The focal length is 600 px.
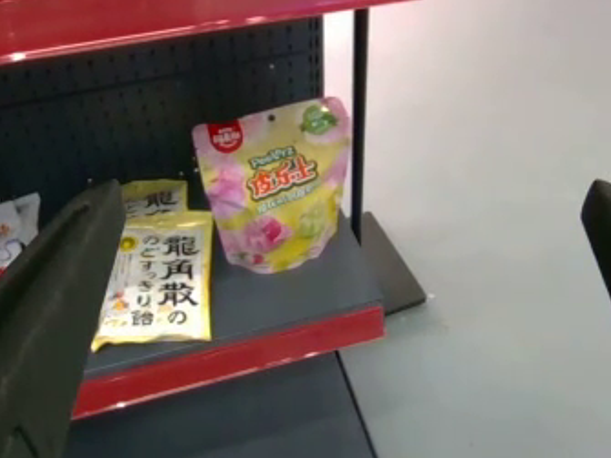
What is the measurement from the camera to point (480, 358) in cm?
132.0

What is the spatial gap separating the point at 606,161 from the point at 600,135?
0.120 m

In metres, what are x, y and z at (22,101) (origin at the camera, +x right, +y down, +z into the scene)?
(-0.350, -0.159, 0.753)

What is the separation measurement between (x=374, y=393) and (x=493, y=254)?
0.521 meters

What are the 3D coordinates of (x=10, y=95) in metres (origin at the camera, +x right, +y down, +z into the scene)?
(-0.363, -0.164, 0.746)

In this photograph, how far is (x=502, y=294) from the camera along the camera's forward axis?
1.447 m

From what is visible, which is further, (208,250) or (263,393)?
(263,393)

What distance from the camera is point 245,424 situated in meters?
1.055

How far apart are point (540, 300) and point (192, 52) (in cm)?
104.2

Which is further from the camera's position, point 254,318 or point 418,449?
point 418,449

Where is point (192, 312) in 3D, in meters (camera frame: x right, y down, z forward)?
(-0.126, 0.096, 0.690)

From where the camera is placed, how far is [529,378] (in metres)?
1.290

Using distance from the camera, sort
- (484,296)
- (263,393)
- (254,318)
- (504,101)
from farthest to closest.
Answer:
(504,101) > (484,296) > (263,393) > (254,318)

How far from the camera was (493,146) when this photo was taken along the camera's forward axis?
6.065ft

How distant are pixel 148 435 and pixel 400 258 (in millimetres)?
708

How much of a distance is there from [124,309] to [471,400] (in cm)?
82.7

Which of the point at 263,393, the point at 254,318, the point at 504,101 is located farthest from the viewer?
the point at 504,101

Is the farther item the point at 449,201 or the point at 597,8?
the point at 597,8

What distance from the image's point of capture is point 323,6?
1.337 ft

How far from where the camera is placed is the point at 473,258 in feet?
5.028

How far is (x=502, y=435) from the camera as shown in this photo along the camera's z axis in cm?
120.0

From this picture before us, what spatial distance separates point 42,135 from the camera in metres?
0.789

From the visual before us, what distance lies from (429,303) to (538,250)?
1.174ft
